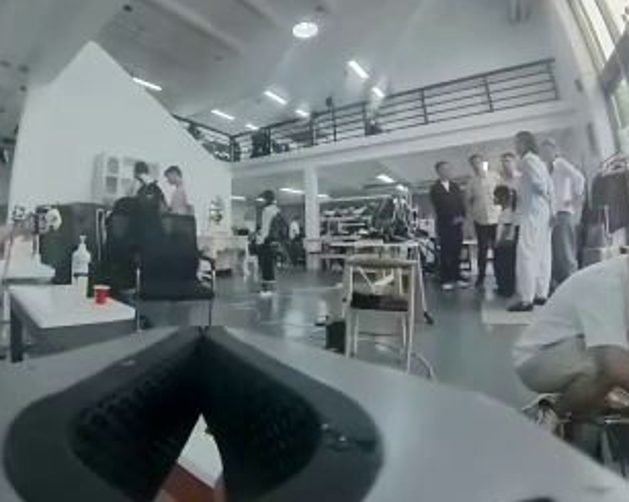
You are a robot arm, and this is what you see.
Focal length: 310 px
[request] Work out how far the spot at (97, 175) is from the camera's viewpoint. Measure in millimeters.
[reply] 3228 millimeters.
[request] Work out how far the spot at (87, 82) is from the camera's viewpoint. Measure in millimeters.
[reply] 2923 millimeters.
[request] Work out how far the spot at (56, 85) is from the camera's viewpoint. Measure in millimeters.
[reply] 2449 millimeters.
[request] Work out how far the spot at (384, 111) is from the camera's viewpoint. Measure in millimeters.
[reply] 6196 millimeters.
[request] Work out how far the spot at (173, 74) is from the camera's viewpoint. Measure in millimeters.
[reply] 7200 millimeters.
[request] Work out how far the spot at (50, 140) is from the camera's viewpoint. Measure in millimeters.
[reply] 2485 millimeters.
